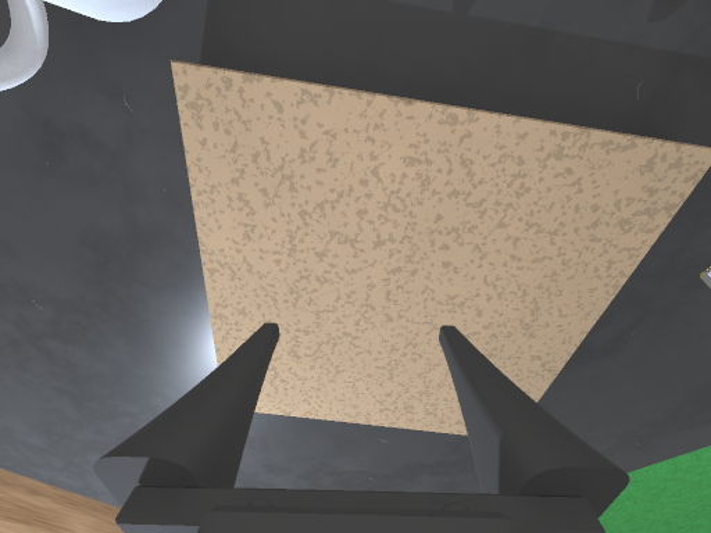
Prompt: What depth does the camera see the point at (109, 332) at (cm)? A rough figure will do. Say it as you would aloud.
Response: twenty-two centimetres

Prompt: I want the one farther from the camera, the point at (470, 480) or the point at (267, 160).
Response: the point at (470, 480)

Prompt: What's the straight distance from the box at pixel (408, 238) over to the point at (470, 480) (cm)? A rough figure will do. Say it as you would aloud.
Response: thirty-four centimetres

